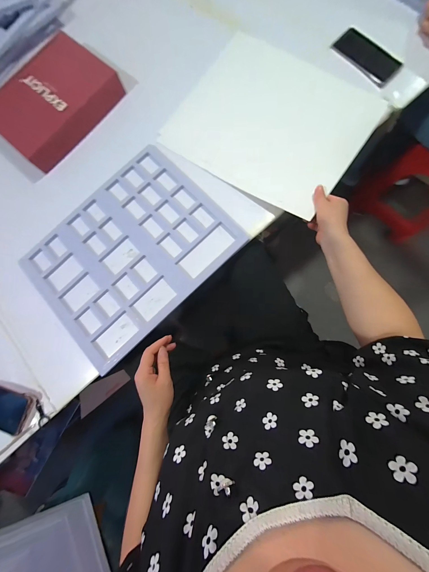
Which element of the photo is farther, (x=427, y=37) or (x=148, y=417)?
(x=427, y=37)

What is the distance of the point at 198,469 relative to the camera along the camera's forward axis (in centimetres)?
22.9

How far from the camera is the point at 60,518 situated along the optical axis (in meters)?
0.545

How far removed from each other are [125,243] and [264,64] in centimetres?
60.0

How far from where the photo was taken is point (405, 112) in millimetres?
866

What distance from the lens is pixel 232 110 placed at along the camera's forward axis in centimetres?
63.3

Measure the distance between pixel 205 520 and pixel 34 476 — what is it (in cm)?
129.0

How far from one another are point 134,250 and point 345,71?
2.215 ft

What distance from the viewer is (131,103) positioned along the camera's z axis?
0.591 m

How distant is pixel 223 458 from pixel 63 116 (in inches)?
30.03

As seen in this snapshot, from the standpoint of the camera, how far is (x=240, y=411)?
24.9 centimetres

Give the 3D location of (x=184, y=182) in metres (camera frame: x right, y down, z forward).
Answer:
(-0.071, -0.246, 0.529)

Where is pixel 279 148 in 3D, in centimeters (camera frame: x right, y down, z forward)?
(19.2, -40.6, 65.7)

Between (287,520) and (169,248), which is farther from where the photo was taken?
(169,248)

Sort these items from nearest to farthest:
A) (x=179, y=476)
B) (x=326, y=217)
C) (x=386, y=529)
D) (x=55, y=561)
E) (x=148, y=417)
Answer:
(x=386, y=529) < (x=179, y=476) < (x=148, y=417) < (x=326, y=217) < (x=55, y=561)

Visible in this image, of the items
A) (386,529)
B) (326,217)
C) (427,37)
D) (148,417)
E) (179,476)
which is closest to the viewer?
(386,529)

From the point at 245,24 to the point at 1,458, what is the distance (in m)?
1.180

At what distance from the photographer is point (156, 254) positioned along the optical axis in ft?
1.652

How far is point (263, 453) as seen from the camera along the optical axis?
0.206 metres

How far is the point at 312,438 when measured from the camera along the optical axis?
0.193 m

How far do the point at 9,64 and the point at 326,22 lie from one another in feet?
2.864

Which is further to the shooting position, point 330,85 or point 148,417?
point 330,85

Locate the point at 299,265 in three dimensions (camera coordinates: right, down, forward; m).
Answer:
(0.471, -0.113, 1.243)
